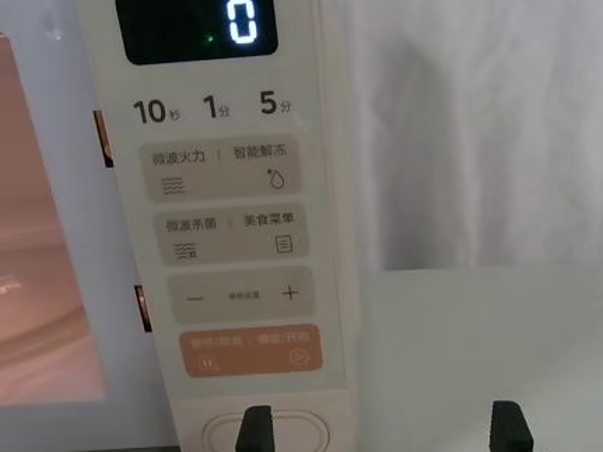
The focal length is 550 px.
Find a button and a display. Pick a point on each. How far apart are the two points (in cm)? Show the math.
Button: at (298, 430), depth ~ 25.2 cm
Display: at (203, 23), depth ~ 18.7 cm
Offset across the image ~ 16.4 cm
Depth offset = 25.2 - 18.7 = 6.5 cm
Straight-line distance = sqrt(offset across the image**2 + depth offset**2) = sqrt(16.4**2 + 6.5**2) = 17.6 cm
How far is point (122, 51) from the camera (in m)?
0.19
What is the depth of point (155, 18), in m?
0.19
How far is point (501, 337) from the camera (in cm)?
39.2
